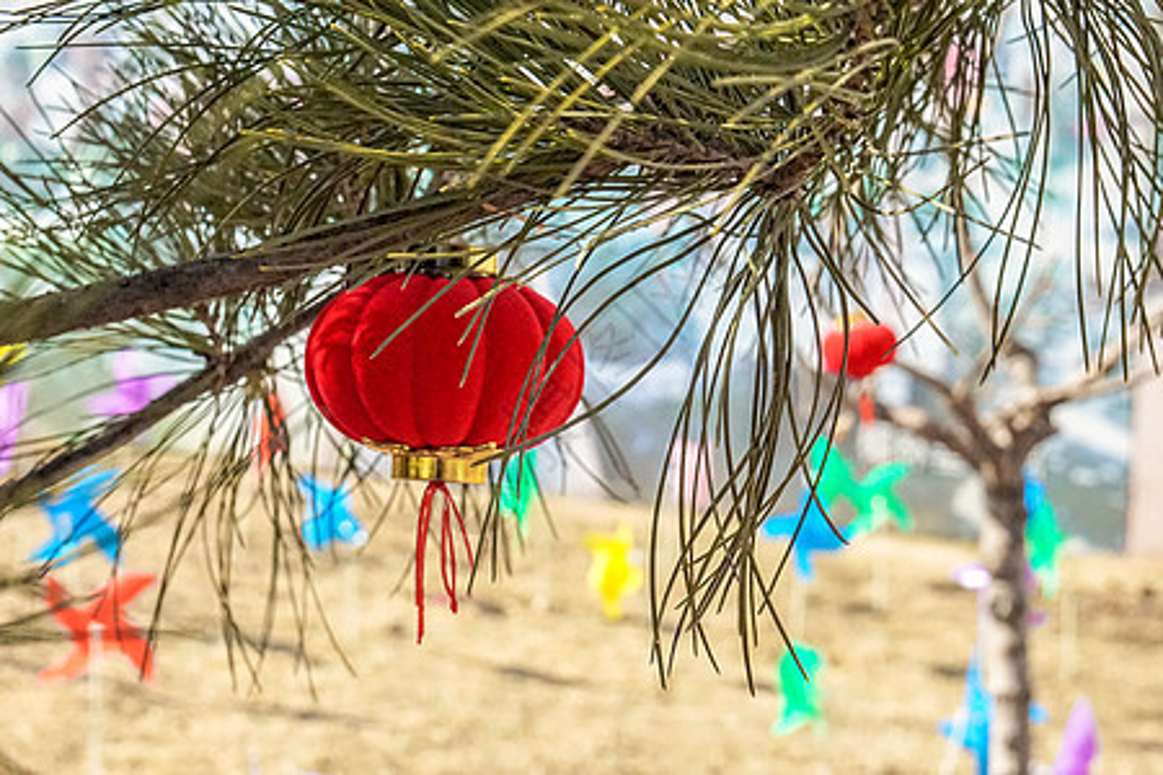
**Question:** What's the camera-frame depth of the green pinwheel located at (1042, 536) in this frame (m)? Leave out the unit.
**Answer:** 3.42

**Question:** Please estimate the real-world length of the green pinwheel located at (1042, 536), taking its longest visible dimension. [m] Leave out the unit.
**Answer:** 0.19

